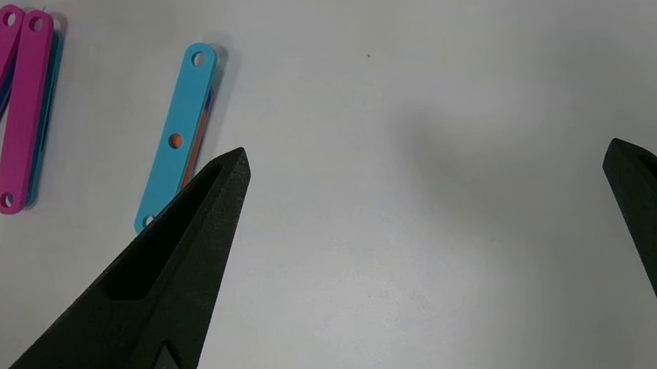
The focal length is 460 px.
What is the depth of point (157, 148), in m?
0.270
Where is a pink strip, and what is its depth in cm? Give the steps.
Position in the image: (29, 79)
Opposite edges: (8, 213), (40, 10)
Span in the image = sqrt((40 - 8)^2 + (213 - 10)^2) = 206 px
Real span: about 12.8 cm
Distance from the camera = focal length * real span / span in the image = 460 * 12.8 / 206 = 28.6 cm
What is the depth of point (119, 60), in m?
0.292
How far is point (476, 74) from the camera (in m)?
0.258
